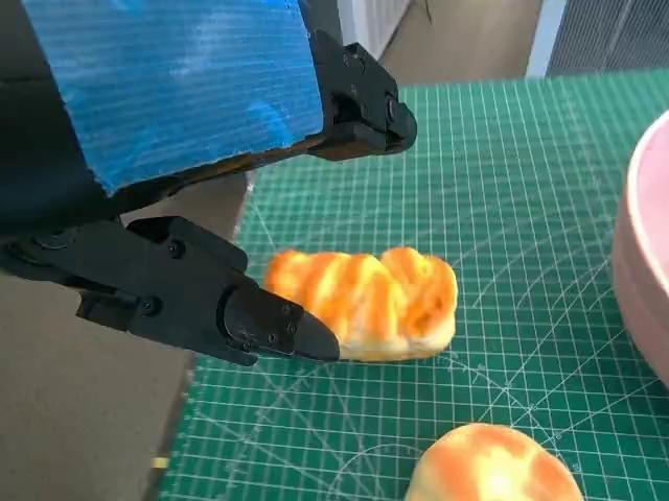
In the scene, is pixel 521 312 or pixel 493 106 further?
pixel 493 106

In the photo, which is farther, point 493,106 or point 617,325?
point 493,106

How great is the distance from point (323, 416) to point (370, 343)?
5.3 cm

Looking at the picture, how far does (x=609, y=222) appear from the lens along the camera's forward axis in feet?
0.874

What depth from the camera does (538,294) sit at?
24.5cm

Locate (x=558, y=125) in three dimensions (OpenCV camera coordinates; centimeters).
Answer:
(18.0, -10.2, 32.4)

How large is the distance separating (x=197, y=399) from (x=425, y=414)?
0.131 meters

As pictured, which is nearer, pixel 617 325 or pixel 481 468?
pixel 481 468

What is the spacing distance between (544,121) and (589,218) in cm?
10.2

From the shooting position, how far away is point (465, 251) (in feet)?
0.885

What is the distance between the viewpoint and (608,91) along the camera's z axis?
338 mm

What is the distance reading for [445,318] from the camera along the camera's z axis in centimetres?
20.5

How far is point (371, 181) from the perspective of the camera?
1.047 feet

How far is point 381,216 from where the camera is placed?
0.975 feet

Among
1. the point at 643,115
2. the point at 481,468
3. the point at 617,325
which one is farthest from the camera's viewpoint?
the point at 643,115

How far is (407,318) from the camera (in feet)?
0.670

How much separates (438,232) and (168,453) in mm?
213

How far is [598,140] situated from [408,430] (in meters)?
0.260

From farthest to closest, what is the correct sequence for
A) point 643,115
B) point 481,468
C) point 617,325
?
point 643,115 → point 617,325 → point 481,468

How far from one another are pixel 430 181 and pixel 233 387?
0.657ft

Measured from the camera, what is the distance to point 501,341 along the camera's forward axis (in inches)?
9.15

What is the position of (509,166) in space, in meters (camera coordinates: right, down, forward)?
(0.133, -0.065, 0.307)

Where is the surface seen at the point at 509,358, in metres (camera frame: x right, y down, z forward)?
(0.098, 0.059, 0.226)
